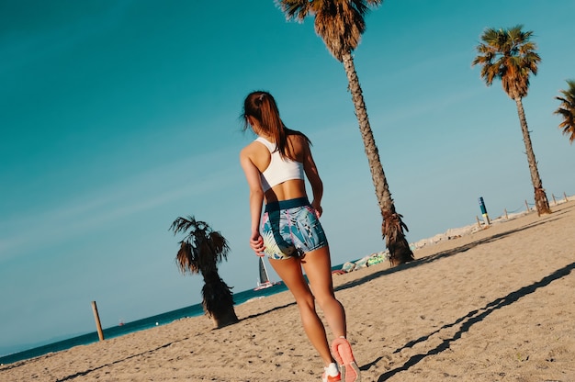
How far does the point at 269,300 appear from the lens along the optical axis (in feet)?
66.4

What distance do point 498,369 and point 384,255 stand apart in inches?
1657

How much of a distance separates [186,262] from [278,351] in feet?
18.9

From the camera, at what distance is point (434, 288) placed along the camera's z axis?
9594 millimetres

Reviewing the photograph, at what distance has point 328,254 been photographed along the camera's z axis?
3609 millimetres

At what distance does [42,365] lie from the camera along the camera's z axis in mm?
15656

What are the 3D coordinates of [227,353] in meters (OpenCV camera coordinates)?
(-0.97, 2.62, 8.12)

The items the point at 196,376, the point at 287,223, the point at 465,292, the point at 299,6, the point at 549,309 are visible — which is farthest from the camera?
the point at 299,6

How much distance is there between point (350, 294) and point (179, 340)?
438 cm

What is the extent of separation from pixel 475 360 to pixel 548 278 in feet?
13.5

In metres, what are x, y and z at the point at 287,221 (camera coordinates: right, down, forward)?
(0.00, 0.22, 3.52)

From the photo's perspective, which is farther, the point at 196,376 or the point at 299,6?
the point at 299,6

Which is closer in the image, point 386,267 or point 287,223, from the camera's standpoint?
point 287,223

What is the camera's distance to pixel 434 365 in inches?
177

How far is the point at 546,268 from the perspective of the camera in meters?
8.76

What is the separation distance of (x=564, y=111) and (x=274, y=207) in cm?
3933

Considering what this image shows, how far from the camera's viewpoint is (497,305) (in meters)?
6.67

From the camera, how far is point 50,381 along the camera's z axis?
35.4 feet

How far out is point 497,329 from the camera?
5.32 meters

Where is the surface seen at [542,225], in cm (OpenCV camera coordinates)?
(1010, 136, 1989)

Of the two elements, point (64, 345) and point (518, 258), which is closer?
point (518, 258)

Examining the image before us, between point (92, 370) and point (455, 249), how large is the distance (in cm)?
1402

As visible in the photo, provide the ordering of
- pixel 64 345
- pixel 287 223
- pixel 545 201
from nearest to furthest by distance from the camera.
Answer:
pixel 287 223, pixel 545 201, pixel 64 345
